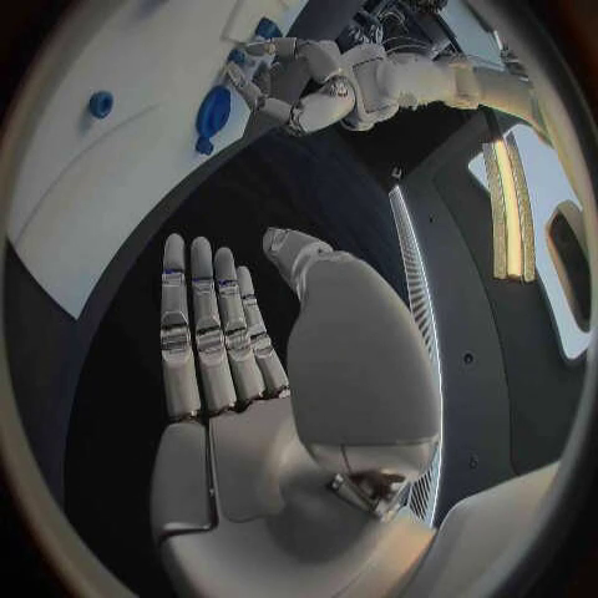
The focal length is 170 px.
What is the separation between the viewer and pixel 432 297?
1.55m

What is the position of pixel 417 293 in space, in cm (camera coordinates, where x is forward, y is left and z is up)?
(176.5, -155.2, 4.8)

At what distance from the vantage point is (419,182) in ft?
6.87

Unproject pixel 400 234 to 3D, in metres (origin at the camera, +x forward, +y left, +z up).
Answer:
(2.313, -1.717, 0.820)

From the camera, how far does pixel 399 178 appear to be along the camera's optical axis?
2.52 m

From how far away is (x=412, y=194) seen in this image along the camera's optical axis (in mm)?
2204

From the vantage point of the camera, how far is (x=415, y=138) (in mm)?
1921

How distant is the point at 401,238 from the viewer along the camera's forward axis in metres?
2.27

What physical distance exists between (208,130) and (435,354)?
6.638ft

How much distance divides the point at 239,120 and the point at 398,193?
3.37m

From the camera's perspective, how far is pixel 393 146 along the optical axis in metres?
2.17

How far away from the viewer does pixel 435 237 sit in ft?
5.49

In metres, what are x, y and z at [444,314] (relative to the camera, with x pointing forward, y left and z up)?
(1.349, -1.587, -0.139)

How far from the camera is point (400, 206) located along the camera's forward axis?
2456 millimetres

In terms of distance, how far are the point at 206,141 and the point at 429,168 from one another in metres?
3.31
